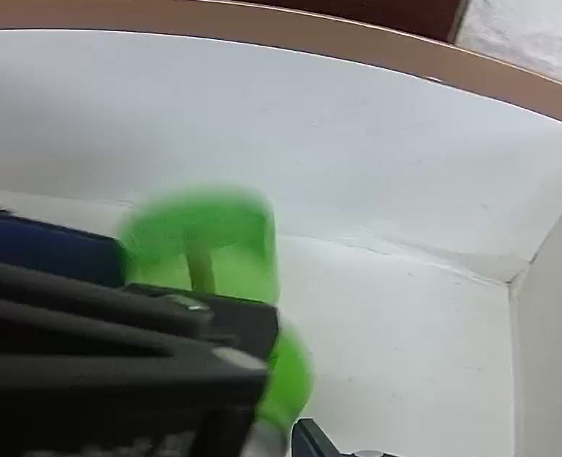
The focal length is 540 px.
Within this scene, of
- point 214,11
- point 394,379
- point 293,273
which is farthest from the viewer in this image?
point 293,273

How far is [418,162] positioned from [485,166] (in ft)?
0.088

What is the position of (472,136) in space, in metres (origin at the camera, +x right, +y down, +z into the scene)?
(0.071, -0.035, 0.189)

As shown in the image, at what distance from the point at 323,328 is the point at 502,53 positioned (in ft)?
0.493

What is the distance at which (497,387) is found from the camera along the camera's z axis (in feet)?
0.721

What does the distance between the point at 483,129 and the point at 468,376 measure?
0.106 metres

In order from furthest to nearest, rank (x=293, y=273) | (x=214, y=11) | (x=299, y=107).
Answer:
1. (x=293, y=273)
2. (x=299, y=107)
3. (x=214, y=11)

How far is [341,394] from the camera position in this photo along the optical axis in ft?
0.693

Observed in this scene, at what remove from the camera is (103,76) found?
0.617ft

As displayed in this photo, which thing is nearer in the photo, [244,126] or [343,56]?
[343,56]

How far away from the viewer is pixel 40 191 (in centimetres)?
24.8

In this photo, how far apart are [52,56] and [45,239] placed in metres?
0.088

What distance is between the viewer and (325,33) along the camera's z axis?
0.168 metres

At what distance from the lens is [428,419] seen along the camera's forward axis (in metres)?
0.209

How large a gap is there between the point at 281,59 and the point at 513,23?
0.379ft

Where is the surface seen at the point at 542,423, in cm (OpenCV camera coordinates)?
(10.7, 7.4, 18.9)

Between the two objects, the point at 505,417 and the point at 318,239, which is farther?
the point at 318,239

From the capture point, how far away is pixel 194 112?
20.0 centimetres

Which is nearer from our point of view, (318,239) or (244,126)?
(244,126)

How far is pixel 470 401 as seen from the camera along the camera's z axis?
0.705 ft

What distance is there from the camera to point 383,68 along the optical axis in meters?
0.175

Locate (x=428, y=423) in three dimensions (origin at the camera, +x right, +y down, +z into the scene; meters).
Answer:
(0.062, 0.078, 0.208)

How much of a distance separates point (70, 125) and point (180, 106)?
5.0 centimetres
